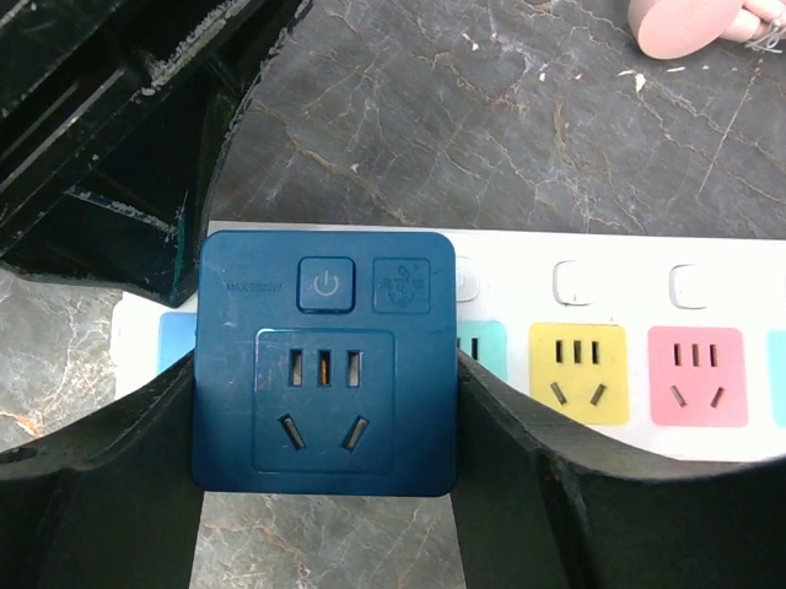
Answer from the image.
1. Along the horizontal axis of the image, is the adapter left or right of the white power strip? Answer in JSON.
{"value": "left"}
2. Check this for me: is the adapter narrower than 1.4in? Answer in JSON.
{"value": false}
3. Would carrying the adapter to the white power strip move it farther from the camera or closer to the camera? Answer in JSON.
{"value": "farther"}
